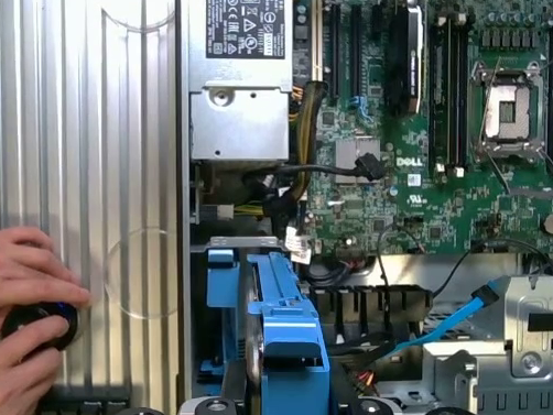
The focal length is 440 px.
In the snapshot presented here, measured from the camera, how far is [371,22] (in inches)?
17.18

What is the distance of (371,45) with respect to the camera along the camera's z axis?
0.44 m

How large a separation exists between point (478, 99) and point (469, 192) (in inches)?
3.72

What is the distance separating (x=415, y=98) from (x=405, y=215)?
127mm

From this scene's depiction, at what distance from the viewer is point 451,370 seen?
0.34 metres

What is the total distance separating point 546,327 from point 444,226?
130mm

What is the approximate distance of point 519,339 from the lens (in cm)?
37.6

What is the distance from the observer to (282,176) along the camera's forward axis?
429mm

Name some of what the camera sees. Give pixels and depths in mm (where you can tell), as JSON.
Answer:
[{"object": "blue SATA cable", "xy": [451, 325]}, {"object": "disk", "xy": [289, 381], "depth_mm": 117}, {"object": "small round black knob", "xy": [29, 315], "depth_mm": 379}, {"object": "ribbed silver panel", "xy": [43, 107], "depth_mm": 430}, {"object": "silver drive cage", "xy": [500, 375], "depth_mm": 376}]

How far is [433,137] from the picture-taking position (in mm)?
444

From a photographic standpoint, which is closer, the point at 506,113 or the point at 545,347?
the point at 545,347

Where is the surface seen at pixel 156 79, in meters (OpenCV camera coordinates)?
(-0.124, -0.133, 0.443)

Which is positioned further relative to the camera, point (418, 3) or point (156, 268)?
point (156, 268)

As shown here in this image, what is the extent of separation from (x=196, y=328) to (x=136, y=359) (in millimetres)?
168

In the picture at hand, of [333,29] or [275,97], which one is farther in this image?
[333,29]

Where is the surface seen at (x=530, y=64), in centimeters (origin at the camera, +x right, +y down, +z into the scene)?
(25.9, -14.7, 45.6)

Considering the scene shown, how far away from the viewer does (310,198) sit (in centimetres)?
43.6

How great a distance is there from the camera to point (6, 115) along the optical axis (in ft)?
1.40
